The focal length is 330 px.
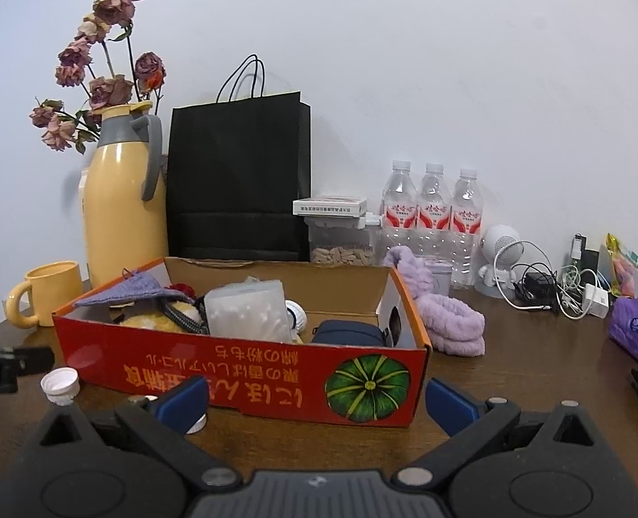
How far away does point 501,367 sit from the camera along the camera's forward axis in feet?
1.017

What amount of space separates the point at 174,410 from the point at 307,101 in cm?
61.5

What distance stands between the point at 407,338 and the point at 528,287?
43.4 cm

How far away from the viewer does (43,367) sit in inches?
5.91

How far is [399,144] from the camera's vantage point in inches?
23.17

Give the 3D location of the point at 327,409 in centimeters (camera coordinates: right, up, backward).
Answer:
(0.7, -10.7, -22.2)

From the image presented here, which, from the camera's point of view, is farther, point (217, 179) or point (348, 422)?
point (217, 179)

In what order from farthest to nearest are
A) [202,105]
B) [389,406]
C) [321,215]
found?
[202,105] > [321,215] > [389,406]

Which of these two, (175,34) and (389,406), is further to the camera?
(175,34)

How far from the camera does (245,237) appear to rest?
551mm

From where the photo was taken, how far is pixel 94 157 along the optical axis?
41.2 cm

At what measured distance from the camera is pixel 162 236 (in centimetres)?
48.0

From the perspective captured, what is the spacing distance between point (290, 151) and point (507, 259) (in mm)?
418

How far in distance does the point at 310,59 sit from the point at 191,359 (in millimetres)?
590

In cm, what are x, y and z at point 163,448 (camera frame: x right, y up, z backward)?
(-3.4, -4.0, -5.8)

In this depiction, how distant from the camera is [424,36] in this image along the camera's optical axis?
0.528 meters

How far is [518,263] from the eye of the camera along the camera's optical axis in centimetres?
55.0

